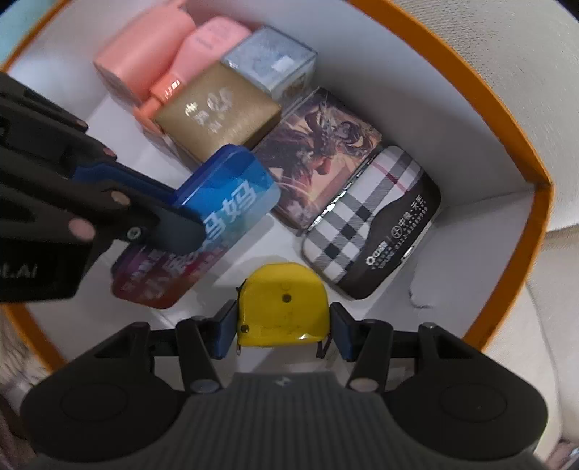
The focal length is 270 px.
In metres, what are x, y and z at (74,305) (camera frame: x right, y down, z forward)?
(-0.192, 0.054, 0.181)

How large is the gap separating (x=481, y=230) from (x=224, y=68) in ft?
0.62

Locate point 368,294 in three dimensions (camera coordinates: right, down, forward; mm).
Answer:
(58, 34, 182)

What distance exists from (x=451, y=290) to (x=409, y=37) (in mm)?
132

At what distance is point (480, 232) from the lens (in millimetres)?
129

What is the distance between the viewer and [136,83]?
0.14 metres

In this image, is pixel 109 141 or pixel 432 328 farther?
pixel 109 141

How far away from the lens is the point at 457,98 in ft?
0.33

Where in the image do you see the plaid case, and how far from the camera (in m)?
(372, 221), 0.177 m

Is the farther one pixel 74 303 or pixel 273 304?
pixel 74 303

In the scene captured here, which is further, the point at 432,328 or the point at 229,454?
the point at 432,328

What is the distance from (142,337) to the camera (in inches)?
2.89

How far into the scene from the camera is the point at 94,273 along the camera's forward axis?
0.18m

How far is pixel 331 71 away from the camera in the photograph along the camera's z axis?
152 mm

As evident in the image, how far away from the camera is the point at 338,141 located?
0.553 ft

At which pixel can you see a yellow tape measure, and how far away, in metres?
(284, 307), 0.119 metres

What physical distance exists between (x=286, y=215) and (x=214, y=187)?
0.202 feet

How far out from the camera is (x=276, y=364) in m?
0.18

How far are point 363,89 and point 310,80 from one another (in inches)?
1.59
